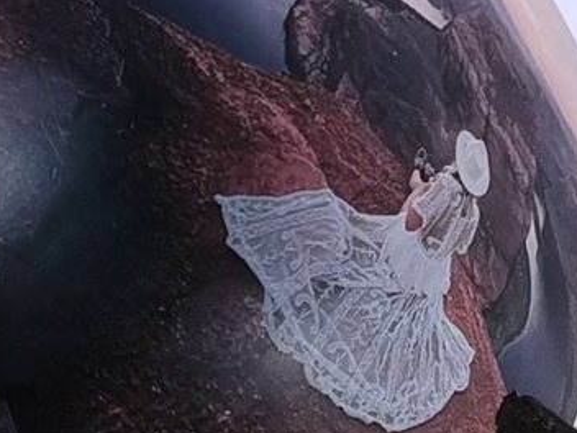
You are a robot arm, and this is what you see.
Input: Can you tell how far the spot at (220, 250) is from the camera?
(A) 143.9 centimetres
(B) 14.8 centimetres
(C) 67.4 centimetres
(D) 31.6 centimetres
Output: (B) 14.8 centimetres
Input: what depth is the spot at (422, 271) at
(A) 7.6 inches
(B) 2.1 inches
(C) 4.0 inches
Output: (A) 7.6 inches
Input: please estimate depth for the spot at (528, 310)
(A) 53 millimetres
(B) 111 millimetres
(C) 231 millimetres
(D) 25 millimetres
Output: (C) 231 millimetres
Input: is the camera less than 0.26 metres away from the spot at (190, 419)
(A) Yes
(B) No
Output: (A) Yes
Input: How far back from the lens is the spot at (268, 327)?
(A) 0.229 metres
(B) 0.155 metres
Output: (B) 0.155 metres
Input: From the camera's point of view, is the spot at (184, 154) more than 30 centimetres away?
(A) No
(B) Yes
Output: (A) No
